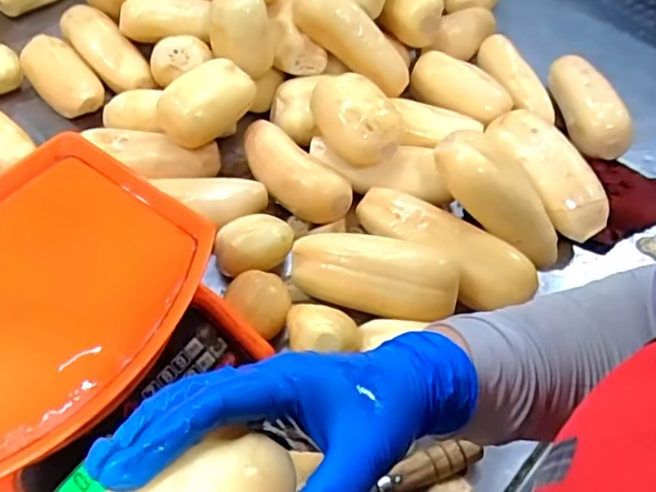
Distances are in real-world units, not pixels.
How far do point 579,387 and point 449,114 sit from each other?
45.8 centimetres

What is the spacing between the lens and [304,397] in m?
0.270

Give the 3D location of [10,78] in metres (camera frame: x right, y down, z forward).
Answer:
(-0.398, -0.209, 0.720)

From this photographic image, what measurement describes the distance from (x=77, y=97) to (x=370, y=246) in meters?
0.396

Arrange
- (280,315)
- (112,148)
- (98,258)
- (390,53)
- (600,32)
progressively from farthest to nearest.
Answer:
(600,32)
(390,53)
(112,148)
(280,315)
(98,258)

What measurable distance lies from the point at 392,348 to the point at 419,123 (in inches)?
17.36

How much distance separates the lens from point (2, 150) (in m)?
0.625

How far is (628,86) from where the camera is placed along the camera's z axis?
34.77 inches

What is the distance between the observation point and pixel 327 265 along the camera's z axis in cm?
56.5

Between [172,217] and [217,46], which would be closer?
[172,217]

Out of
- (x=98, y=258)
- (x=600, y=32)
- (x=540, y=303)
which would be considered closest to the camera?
(x=540, y=303)

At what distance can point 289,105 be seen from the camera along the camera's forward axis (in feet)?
2.312

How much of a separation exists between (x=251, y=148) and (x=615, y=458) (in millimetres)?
506

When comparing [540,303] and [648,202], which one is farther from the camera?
[648,202]

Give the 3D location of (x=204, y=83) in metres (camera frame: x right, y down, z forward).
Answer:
(-0.136, -0.179, 0.644)

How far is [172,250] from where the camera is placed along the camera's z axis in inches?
19.88

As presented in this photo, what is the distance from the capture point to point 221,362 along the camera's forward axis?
1.674ft

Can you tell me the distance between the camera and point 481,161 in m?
0.594

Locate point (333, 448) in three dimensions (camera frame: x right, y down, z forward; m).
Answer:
(0.002, 0.090, 0.264)

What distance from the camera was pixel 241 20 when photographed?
2.140 ft

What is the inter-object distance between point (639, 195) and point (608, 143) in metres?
0.072

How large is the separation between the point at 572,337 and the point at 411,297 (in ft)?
0.695

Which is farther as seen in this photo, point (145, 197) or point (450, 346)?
point (145, 197)
